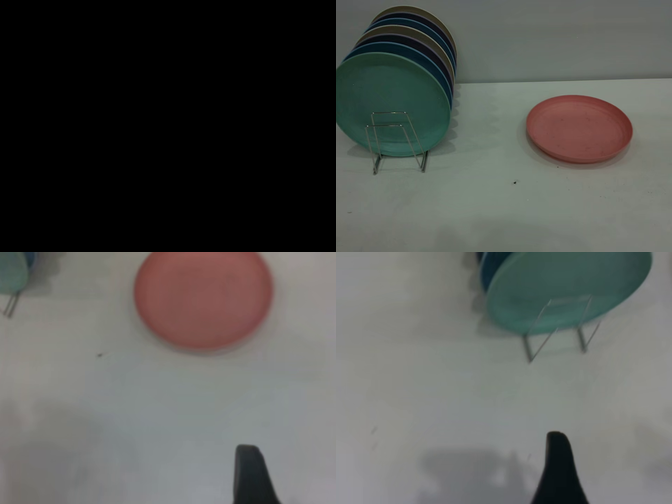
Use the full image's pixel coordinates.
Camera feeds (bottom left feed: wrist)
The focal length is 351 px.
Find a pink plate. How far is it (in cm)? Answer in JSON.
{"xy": [203, 294], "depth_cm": 51.7}
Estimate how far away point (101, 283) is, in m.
0.549
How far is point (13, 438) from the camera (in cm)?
47.7
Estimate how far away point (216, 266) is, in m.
0.531
